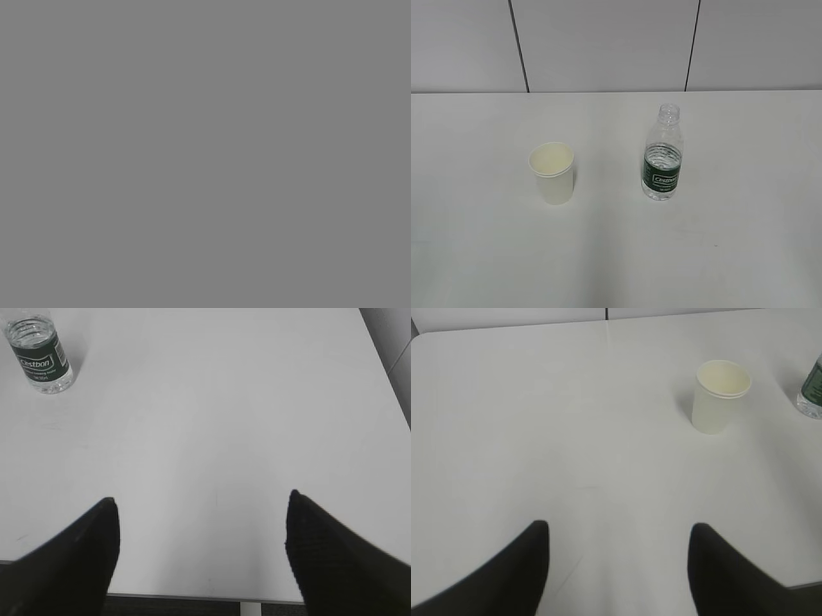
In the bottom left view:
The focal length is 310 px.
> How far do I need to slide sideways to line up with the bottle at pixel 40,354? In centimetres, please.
19.0 to the left
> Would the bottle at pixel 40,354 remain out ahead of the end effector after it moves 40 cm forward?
No
